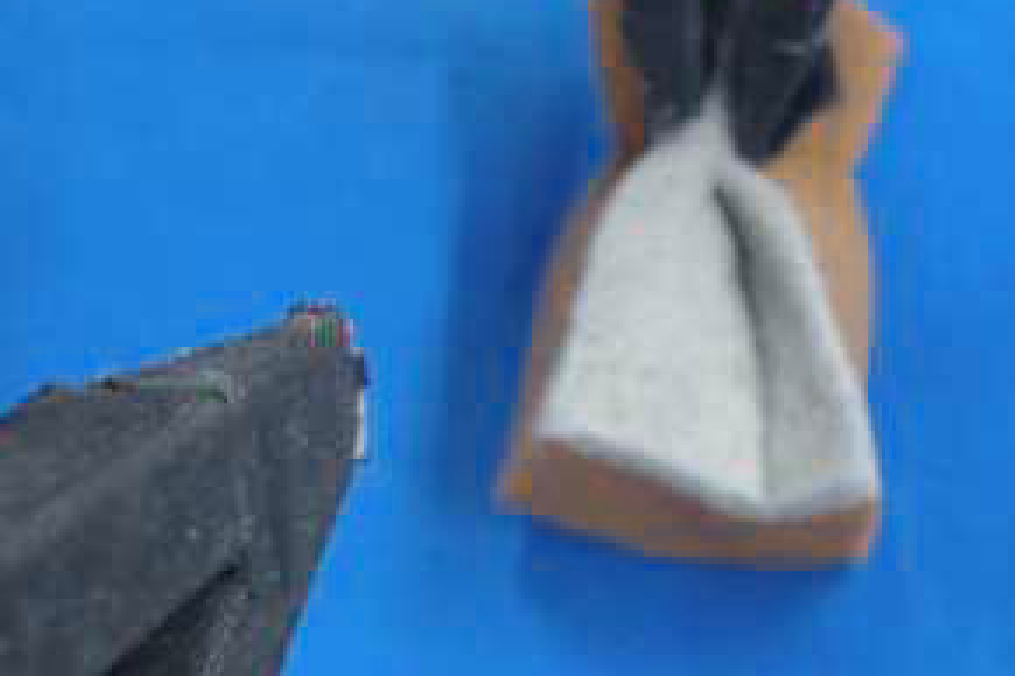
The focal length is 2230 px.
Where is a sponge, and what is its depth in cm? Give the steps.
Location: (691, 415)
Endpoints: (686, 560), (707, 105)
Apparent size = √((707 − 686)² + (560 − 105)²) = 455 px
Actual size ≈ 6.8 cm
Distance = focal length × actual size / apparent size = 2230 × 6.8 / 455 = 33.3 cm
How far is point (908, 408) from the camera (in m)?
0.36
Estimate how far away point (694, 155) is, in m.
0.33
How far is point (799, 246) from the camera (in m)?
0.32
